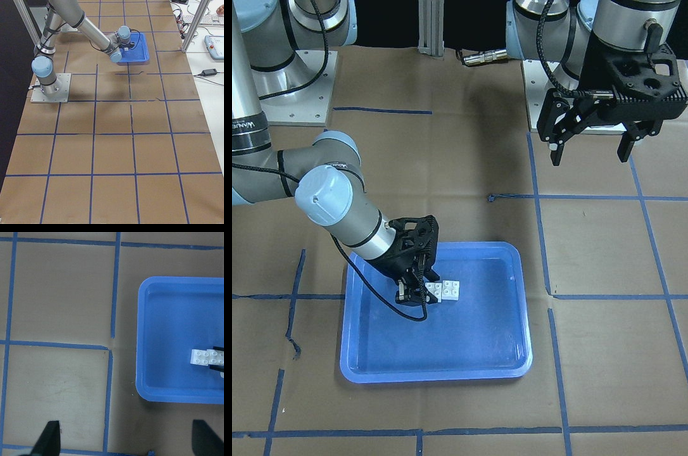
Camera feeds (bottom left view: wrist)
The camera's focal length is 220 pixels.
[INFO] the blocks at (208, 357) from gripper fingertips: 36.5 cm
